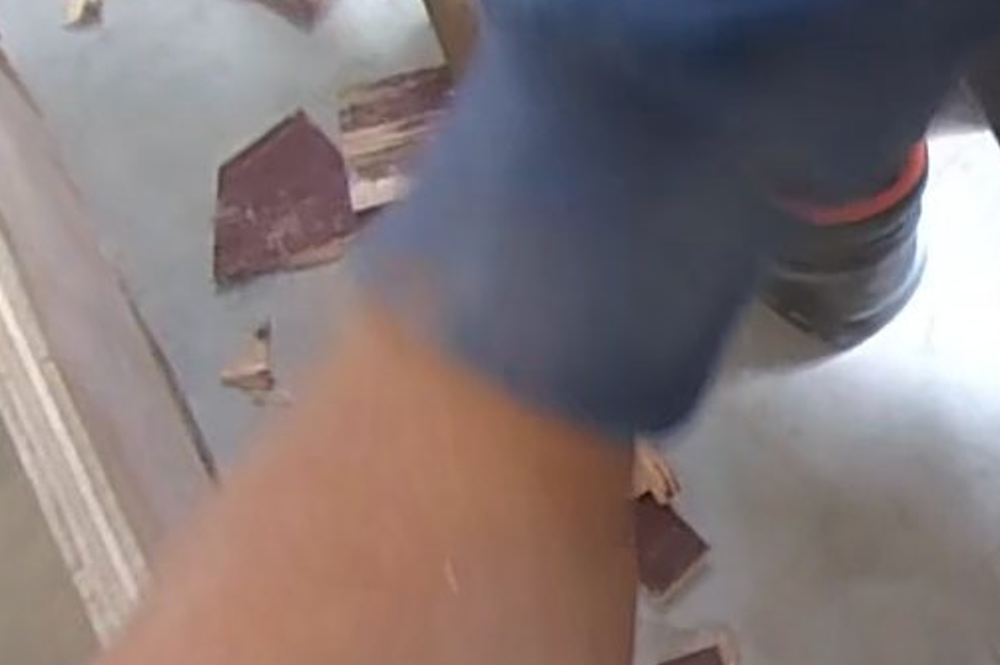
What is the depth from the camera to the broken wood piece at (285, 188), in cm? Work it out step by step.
Opposite edges: (298, 110), (298, 270)
True span across the view ~ 9.1 cm
Span in the image = 270 - 110 = 160 px
Focal length ~ 1200 px
Distance = focal length * true span / span in the image = 1200 * 9.1 / 160 = 68.2 cm
